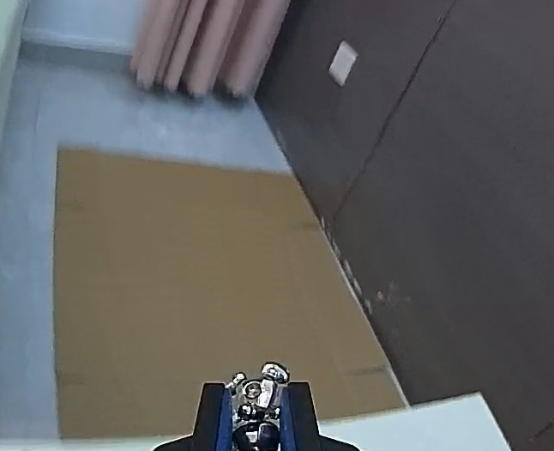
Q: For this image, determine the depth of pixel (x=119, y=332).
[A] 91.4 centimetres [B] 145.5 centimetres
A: A
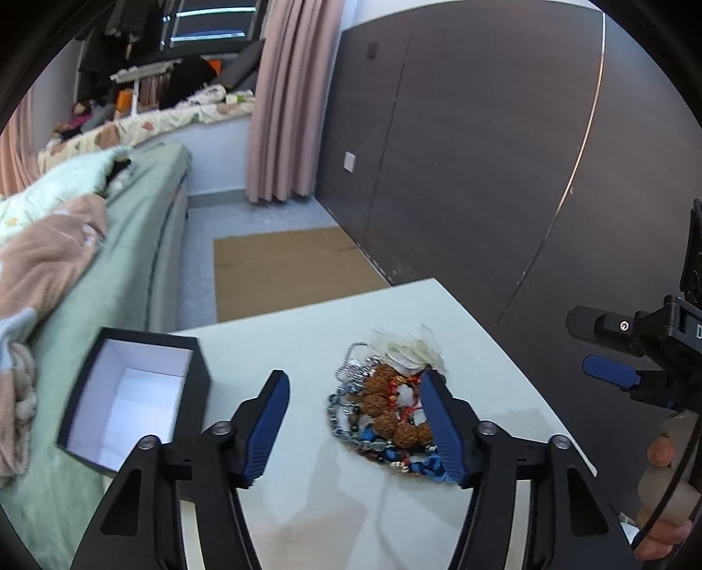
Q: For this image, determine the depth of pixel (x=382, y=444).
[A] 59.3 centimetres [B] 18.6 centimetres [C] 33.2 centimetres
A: B
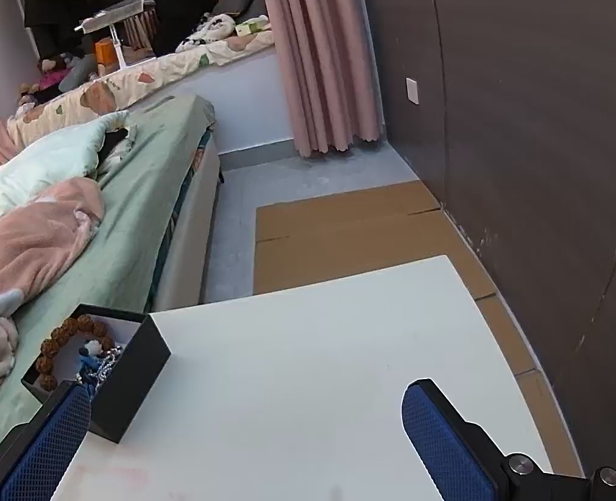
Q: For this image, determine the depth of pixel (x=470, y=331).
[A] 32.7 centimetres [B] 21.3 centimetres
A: A
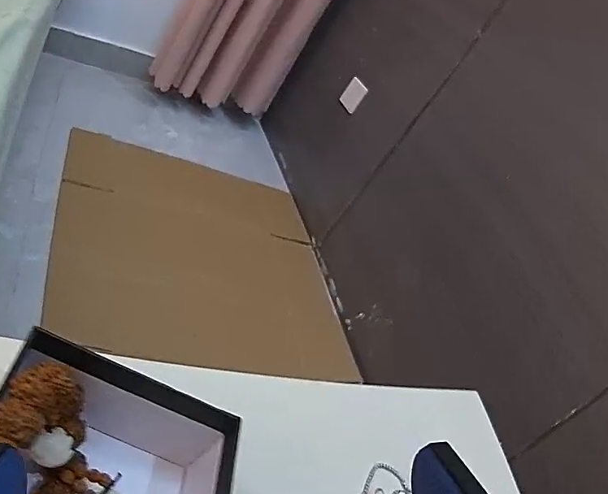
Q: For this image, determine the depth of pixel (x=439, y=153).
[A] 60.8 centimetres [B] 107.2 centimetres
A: B
